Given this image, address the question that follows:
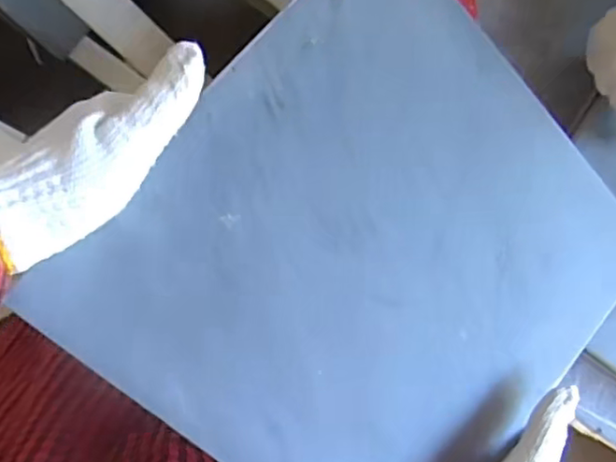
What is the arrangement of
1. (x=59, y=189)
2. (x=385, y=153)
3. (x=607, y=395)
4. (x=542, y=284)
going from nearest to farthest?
(x=59, y=189)
(x=385, y=153)
(x=542, y=284)
(x=607, y=395)

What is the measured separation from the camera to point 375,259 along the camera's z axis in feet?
1.207

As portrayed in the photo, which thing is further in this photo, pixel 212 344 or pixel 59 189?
pixel 212 344

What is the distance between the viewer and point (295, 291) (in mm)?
358

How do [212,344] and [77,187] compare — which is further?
[212,344]

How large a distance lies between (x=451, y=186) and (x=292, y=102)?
0.372 feet

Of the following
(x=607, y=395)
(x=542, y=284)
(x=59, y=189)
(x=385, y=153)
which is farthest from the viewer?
(x=607, y=395)

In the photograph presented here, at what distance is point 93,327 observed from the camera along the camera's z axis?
322mm

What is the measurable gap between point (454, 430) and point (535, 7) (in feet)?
1.404

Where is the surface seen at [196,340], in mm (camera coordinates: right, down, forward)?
(-60, 61, 342)

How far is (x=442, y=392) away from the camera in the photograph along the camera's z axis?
0.384 meters

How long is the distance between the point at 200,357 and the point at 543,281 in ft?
0.765

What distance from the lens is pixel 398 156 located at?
370 mm

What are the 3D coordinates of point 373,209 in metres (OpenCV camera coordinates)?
(0.040, -0.013, 0.367)

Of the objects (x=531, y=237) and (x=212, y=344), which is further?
(x=531, y=237)

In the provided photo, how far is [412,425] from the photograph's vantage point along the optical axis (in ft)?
1.237

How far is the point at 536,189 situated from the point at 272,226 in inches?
7.06

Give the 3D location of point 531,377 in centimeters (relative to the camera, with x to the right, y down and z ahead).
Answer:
(15.3, 10.0, 40.4)

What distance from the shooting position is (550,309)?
0.411 m

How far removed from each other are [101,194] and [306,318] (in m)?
0.133

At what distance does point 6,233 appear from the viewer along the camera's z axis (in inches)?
11.14

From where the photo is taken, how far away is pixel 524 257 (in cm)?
40.2

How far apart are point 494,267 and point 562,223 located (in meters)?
0.057
